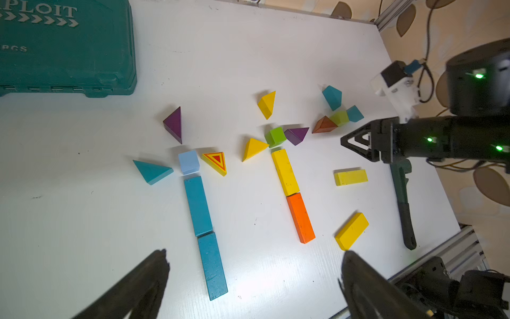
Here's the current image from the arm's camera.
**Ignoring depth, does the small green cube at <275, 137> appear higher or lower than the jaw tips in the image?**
Higher.

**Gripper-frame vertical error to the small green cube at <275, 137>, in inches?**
1.6 inches down.

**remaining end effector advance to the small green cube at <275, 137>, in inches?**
11.1 inches.

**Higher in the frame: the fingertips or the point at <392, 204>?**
The point at <392, 204>.

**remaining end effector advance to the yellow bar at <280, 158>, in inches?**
10.7 inches.

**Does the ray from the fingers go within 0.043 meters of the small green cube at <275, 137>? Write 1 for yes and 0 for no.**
0

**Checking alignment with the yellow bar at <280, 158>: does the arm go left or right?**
Right.

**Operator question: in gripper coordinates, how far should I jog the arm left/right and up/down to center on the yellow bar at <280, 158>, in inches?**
2.2 inches right, 3.2 inches down.

